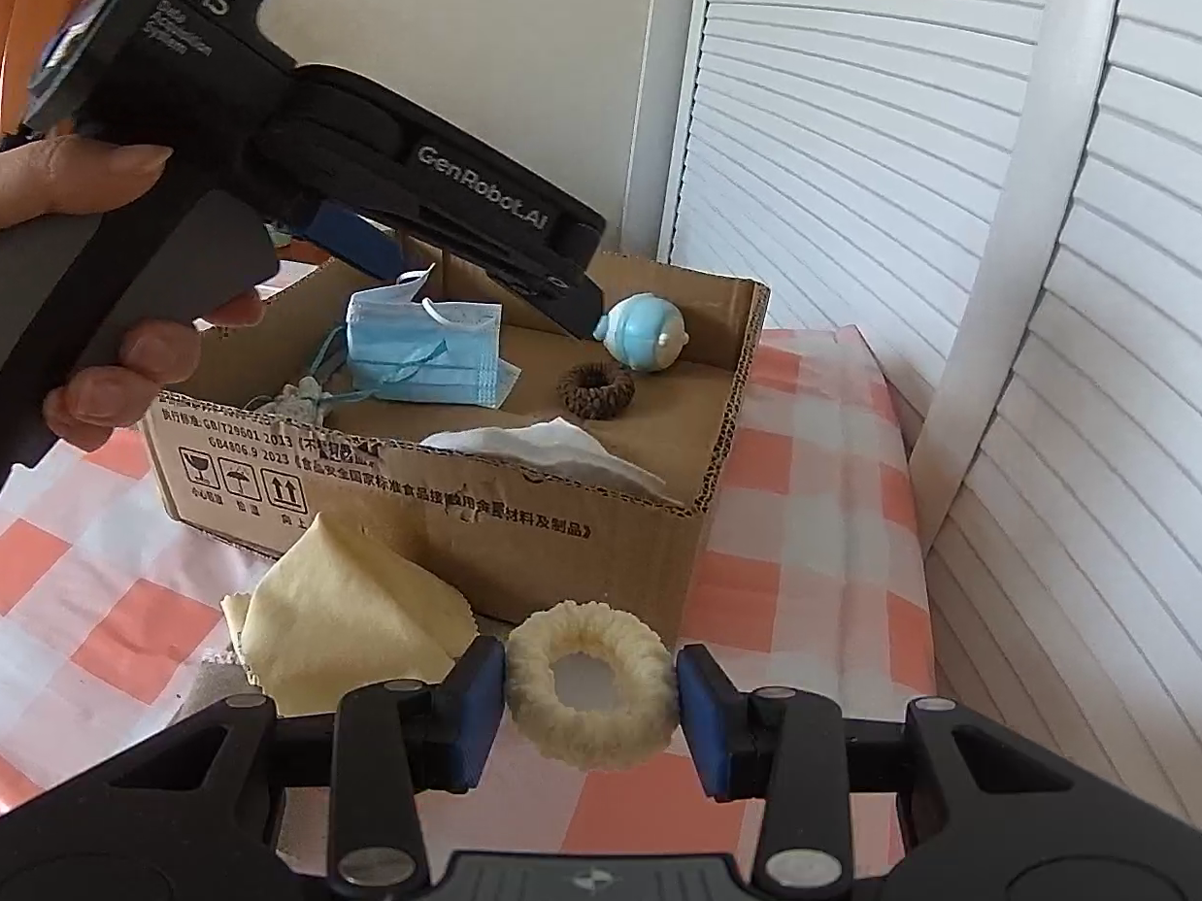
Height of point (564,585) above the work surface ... 34 mm
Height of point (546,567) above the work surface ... 41 mm
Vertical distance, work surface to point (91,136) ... 207 mm
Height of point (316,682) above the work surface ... 29 mm
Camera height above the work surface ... 223 mm
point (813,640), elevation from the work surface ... 0 mm
